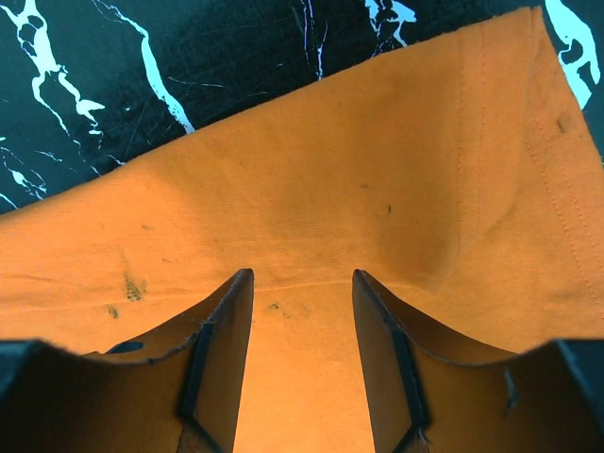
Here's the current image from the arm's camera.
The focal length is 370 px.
Query: Estimate, in the real 3D scene, the distance from the point at 144,260 to the point at 385,214. In millimetres, please. A rough figure will do. Return JSON.
Result: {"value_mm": 120}
Query: How far is the point at 511,185 from me, looking through this camera in millimetres? A rough figure will do. Return JSON.
Result: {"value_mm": 133}
Query: Report the depth value at the point at 191,338. In millimetres, please. A rough figure will do. Return JSON.
Result: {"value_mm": 81}
